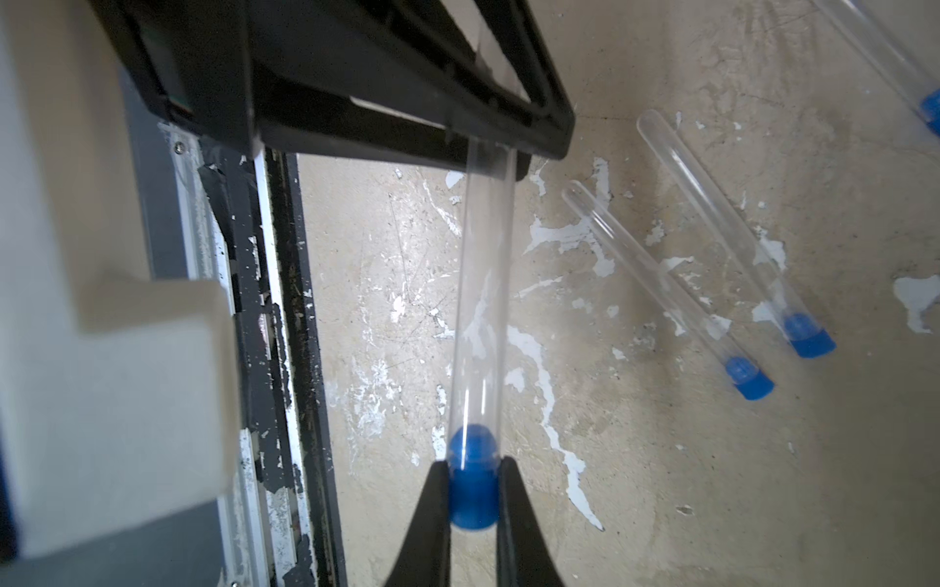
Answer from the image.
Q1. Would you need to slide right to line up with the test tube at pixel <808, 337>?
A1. yes

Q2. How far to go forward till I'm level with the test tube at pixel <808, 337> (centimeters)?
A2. 9.1 centimeters

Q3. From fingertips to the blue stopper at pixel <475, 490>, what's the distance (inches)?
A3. 0.6 inches

